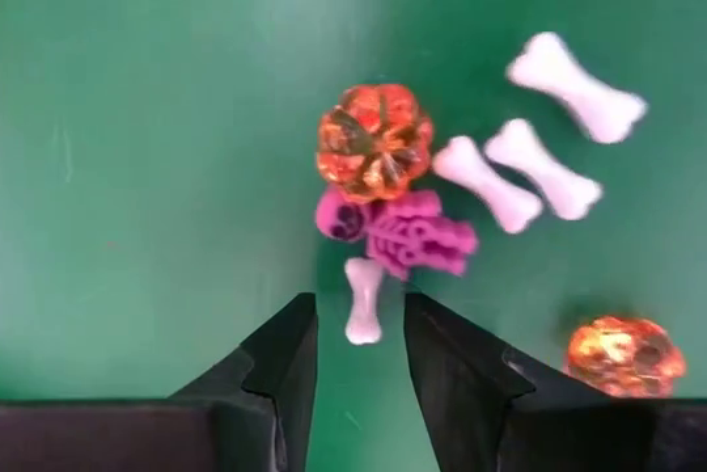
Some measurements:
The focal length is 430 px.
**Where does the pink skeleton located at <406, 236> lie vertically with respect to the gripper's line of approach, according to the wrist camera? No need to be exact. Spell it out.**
Twenty-three millimetres up

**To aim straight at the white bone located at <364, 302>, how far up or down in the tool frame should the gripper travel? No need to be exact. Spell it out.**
Two millimetres up

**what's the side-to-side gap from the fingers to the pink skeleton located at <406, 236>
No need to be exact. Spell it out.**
Nine millimetres right

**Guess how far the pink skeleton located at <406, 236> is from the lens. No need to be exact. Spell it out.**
Ninety-six millimetres

